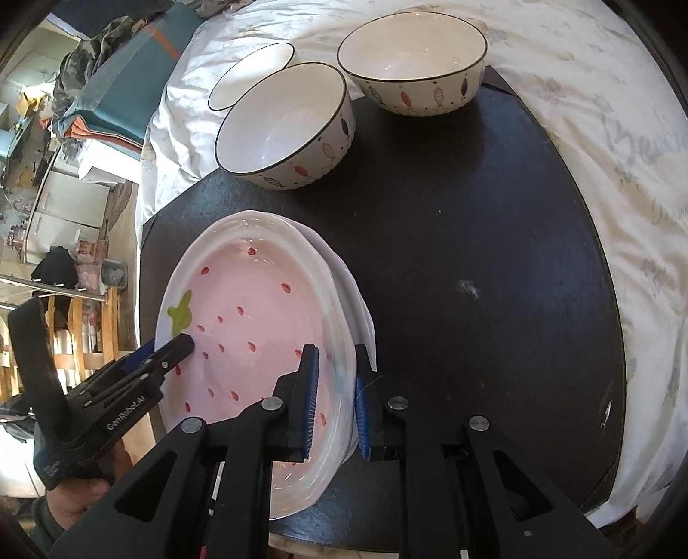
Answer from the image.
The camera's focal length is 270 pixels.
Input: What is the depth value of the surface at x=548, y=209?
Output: 0.127 m
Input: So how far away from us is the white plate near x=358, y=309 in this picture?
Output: 0.126 m
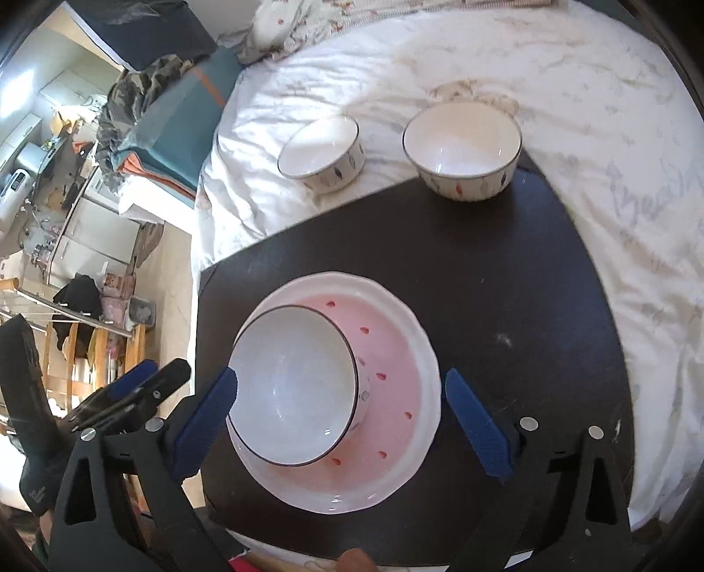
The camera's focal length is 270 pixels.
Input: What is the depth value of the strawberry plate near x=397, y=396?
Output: 0.192 m
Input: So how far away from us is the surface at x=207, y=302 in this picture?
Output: 0.373 m
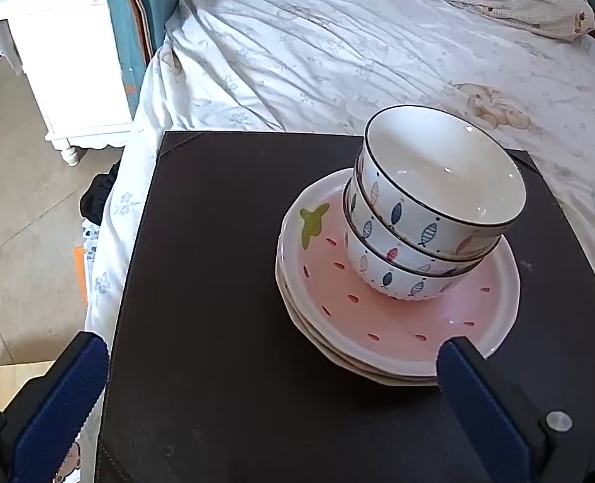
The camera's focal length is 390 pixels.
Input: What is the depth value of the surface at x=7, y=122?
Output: 1.180 m
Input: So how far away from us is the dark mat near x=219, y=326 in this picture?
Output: 0.289 m
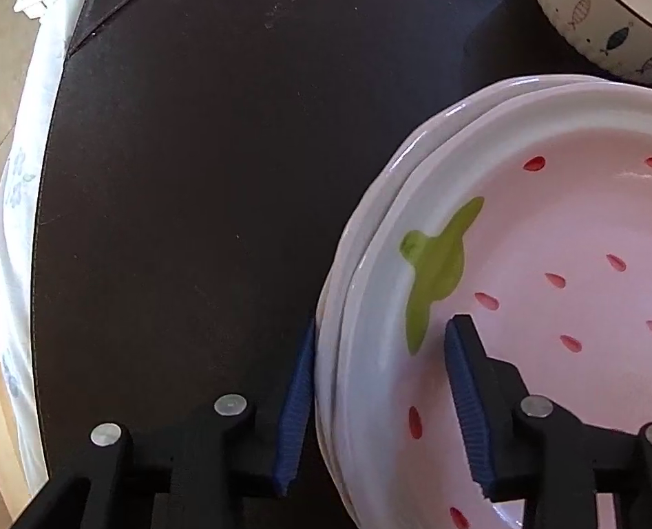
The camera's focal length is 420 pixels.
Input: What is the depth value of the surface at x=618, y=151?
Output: 0.121 m
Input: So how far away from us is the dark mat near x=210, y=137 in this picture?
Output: 0.165 m
